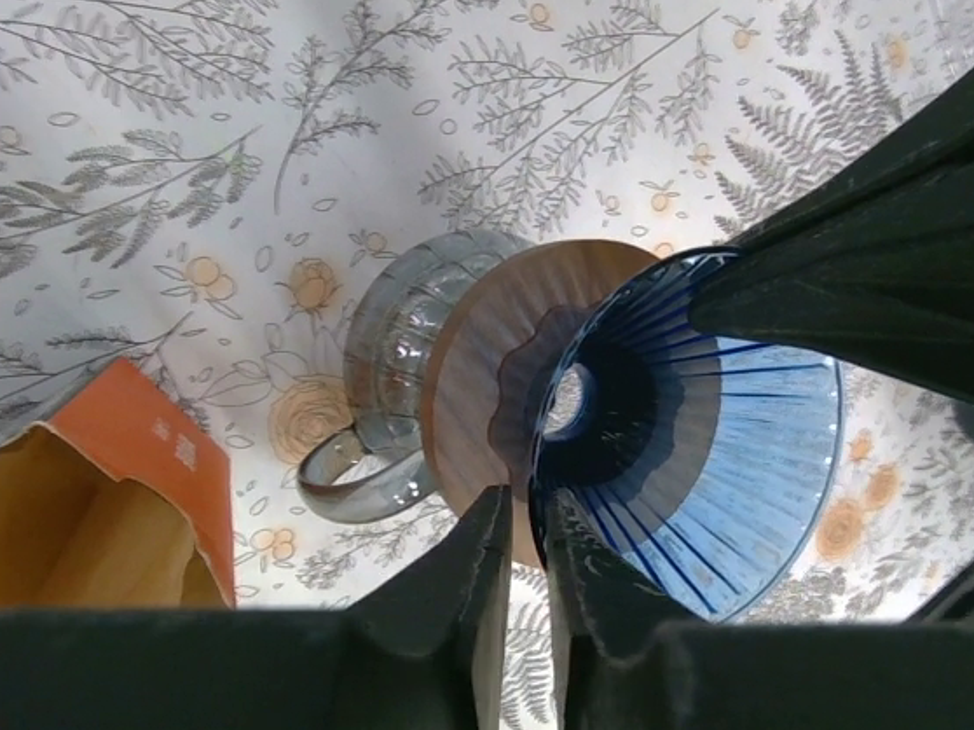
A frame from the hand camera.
In the photo, the orange box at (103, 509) is found to the left of the gripper.
